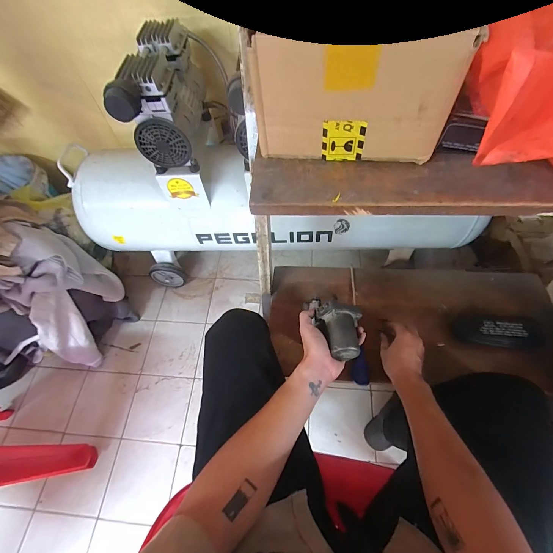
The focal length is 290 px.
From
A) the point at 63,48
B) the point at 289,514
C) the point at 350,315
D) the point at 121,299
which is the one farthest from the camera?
the point at 121,299

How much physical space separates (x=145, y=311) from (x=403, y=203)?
3.429 feet

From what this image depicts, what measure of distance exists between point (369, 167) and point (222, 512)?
0.439m

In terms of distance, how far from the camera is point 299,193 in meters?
0.331

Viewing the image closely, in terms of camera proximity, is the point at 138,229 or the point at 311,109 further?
the point at 138,229

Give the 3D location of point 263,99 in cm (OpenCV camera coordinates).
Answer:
(-1.4, -18.5, 29.8)

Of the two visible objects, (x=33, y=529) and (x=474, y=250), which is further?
(x=474, y=250)

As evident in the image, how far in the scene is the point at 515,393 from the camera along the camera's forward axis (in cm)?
42.9

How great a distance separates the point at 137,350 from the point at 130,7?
99.1cm

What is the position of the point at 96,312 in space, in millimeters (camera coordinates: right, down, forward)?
(-639, 129, 1014)

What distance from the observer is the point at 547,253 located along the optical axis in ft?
3.006

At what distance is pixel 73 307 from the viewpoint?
0.895 metres

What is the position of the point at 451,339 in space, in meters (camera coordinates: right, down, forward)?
(0.365, 0.132, 0.594)

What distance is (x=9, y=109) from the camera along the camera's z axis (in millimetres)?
915

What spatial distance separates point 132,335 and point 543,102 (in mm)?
1180

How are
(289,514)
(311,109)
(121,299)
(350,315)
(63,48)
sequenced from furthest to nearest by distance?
(121,299)
(63,48)
(350,315)
(289,514)
(311,109)

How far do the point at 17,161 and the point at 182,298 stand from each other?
0.800m

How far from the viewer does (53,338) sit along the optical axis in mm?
878

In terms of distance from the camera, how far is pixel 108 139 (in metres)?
1.029

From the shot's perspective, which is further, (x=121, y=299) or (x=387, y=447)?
(x=121, y=299)

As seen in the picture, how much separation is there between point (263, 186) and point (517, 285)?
63.1 cm

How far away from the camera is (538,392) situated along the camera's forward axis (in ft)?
1.365

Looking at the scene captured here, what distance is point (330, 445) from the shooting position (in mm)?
859
